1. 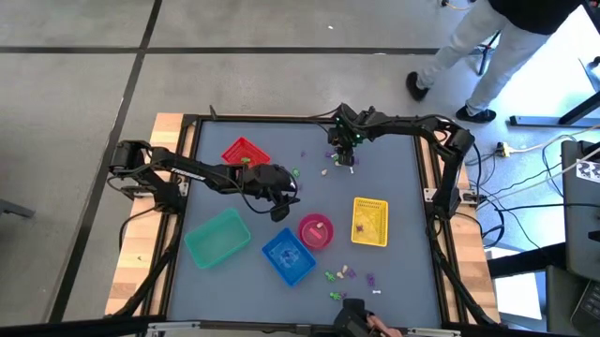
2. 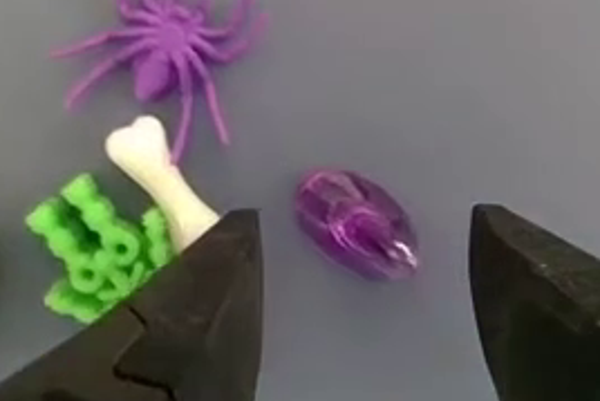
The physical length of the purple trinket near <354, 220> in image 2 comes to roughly 2.4 centimetres.
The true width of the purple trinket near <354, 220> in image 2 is 1.5 centimetres.
